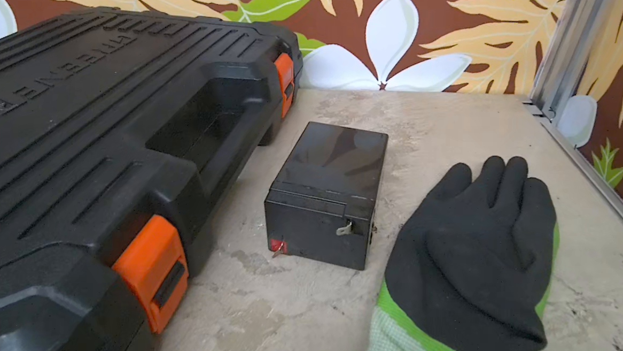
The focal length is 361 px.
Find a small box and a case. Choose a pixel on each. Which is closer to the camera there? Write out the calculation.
Small box: at (327, 199), depth ~ 22.9 cm
Case: at (35, 188), depth ~ 18.4 cm
Comparison: 18.4 < 22.9
Closer to the camera: case
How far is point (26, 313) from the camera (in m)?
0.134
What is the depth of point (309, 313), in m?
0.223
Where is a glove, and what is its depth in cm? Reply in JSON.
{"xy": [469, 260], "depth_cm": 22.9}
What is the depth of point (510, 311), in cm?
20.0
